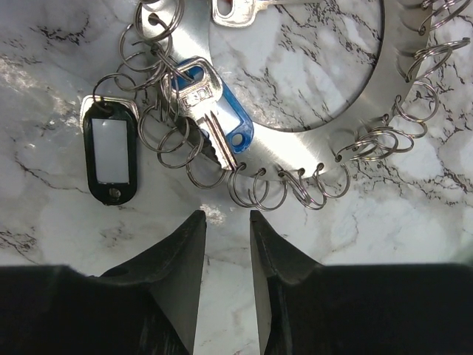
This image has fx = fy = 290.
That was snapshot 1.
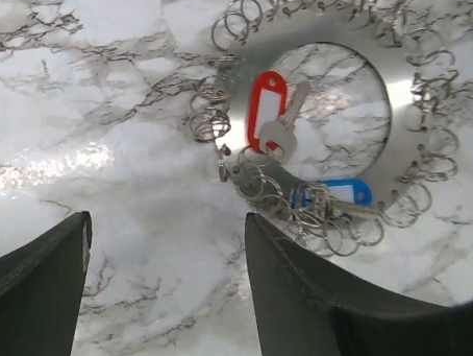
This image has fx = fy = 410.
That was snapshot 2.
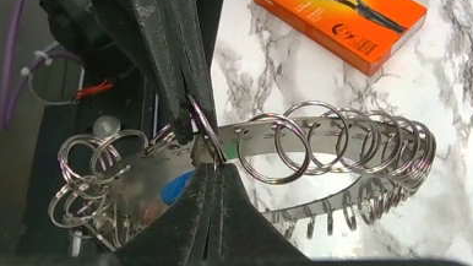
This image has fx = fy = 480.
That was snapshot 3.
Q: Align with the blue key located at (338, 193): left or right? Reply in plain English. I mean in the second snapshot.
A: Pretty sure it's right.
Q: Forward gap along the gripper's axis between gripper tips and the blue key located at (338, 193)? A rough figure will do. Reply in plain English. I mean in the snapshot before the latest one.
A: The blue key located at (338, 193): 3 inches.
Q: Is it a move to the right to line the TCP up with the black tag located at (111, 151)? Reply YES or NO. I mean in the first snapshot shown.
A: NO
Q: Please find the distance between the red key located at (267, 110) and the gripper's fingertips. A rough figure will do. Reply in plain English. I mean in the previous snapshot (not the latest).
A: 5 inches in a straight line.
